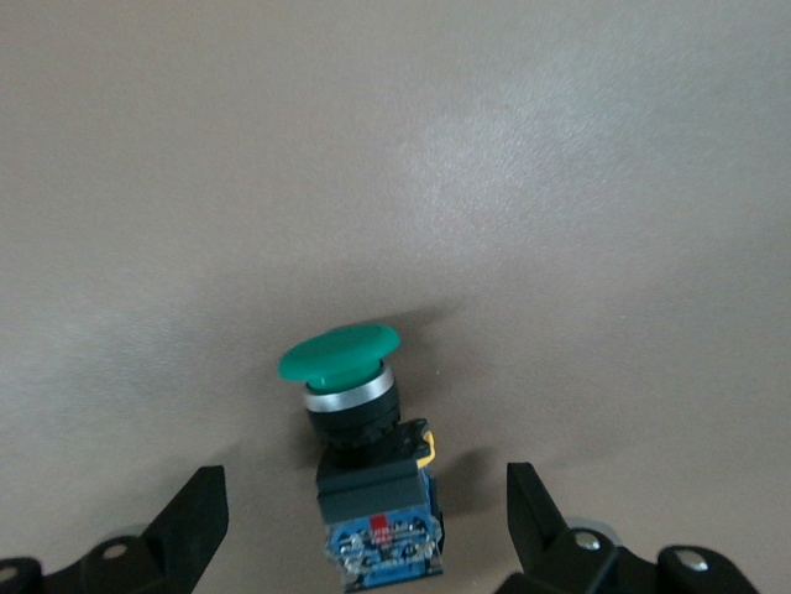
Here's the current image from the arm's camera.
What is the longest dimension of the green cap?
a) 0.036 meters b) 0.065 meters
a

